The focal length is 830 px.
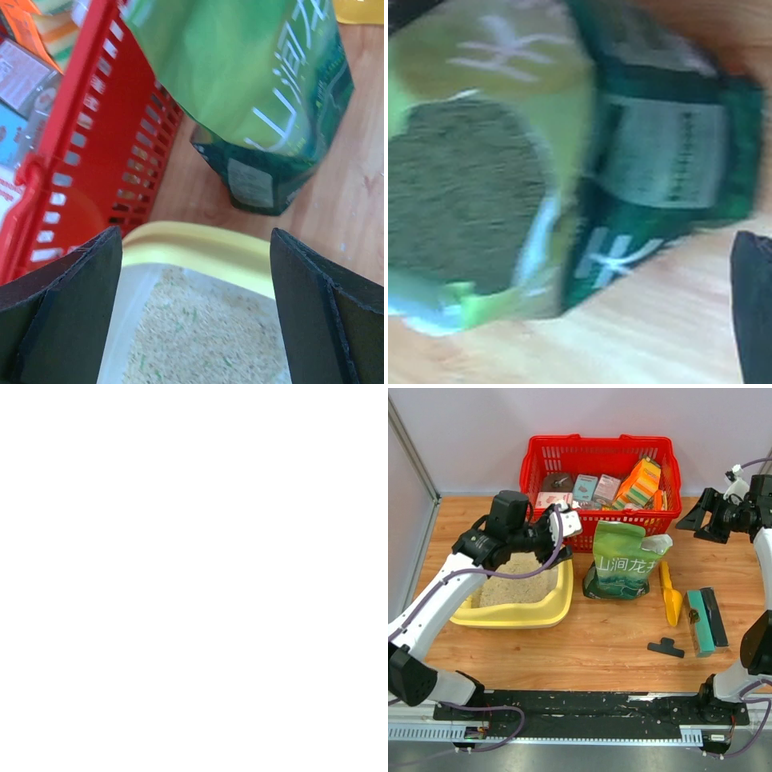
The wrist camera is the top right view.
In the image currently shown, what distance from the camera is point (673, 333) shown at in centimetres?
42.7

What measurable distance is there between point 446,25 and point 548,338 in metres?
0.258

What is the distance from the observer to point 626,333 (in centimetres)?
44.3

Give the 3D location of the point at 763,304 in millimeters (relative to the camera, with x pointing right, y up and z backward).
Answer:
(28, -17, -127)

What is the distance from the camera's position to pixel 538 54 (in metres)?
0.255

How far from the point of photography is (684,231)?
0.374 m

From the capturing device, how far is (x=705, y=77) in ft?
1.182

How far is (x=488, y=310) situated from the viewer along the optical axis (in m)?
0.228

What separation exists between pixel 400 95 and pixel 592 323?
9.90 inches

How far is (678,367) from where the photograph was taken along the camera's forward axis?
428 millimetres

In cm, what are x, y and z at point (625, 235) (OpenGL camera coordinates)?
(1.9, -1.8, -35.5)

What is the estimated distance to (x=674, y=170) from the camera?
35.0 centimetres

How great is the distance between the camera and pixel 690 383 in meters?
0.425

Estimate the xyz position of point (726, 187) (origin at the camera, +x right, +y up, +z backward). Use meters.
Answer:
(0.065, 0.002, -0.370)
